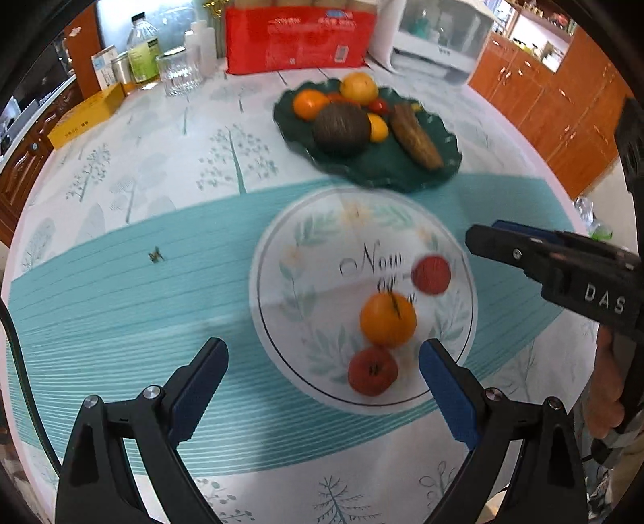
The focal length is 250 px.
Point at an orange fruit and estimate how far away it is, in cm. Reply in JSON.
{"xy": [387, 319], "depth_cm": 15.5}
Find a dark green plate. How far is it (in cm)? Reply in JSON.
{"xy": [387, 169], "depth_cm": 24.8}
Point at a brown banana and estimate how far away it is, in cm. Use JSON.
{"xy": [415, 137], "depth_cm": 23.9}
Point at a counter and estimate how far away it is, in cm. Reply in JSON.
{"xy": [121, 290], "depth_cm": 16.7}
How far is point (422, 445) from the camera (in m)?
0.147
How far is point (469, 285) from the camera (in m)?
0.209
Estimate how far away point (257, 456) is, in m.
0.135
